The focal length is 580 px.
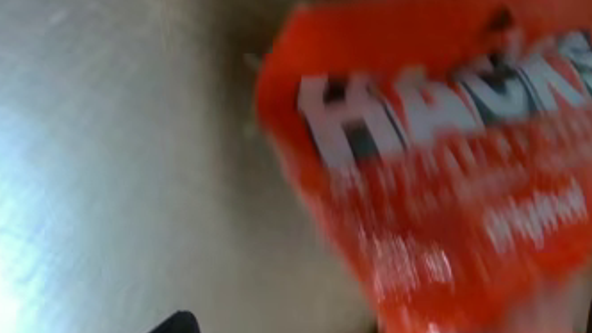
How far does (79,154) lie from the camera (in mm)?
143

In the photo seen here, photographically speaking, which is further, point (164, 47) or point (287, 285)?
point (287, 285)

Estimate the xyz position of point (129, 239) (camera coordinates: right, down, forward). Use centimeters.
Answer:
(-4.0, 1.8, 15.1)

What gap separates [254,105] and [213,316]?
0.058 m

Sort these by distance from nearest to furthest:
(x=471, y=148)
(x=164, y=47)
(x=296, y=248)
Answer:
(x=471, y=148) < (x=164, y=47) < (x=296, y=248)

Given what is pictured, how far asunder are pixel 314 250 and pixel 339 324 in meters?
0.026

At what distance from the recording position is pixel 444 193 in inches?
4.56

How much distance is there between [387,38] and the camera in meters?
0.123

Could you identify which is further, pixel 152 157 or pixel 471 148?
pixel 152 157

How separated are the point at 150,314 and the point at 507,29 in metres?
0.113

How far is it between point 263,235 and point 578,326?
11.8cm

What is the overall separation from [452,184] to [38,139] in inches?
3.67

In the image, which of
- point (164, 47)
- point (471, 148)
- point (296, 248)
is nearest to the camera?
point (471, 148)

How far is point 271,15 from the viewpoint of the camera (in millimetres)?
142

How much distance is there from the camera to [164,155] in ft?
0.481

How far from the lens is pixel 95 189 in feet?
0.478

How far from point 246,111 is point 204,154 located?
0.015 metres

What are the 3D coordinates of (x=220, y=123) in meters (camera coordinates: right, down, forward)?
(-0.018, -0.011, 0.147)

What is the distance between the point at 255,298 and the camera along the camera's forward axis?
162mm

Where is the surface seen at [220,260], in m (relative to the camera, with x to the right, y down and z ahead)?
(-0.019, 0.025, 0.157)

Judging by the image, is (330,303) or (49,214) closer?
(49,214)

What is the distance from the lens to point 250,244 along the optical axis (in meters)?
0.158

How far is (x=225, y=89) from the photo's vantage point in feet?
0.476
